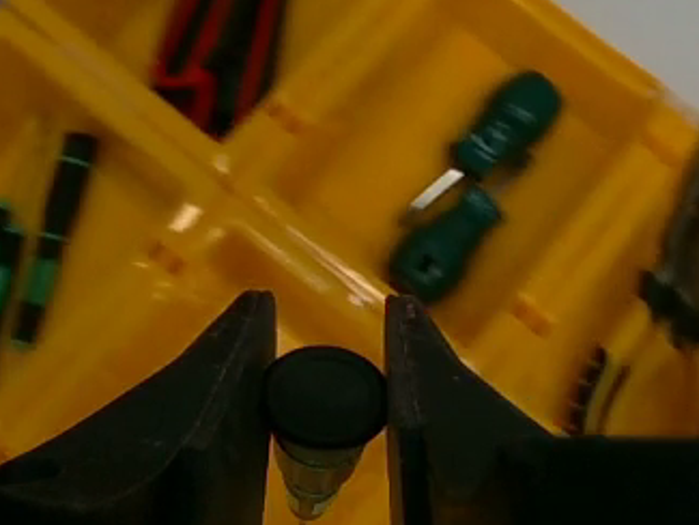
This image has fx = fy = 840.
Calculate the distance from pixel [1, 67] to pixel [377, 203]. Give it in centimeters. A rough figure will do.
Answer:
approx. 17 centimeters
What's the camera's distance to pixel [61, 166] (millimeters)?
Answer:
approx. 377 millimeters
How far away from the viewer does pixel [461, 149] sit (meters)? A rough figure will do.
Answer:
approx. 0.38 meters
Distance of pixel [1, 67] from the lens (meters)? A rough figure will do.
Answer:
approx. 0.34 meters
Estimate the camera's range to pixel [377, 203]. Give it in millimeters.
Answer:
approx. 396 millimeters
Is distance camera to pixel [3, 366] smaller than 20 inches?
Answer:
yes
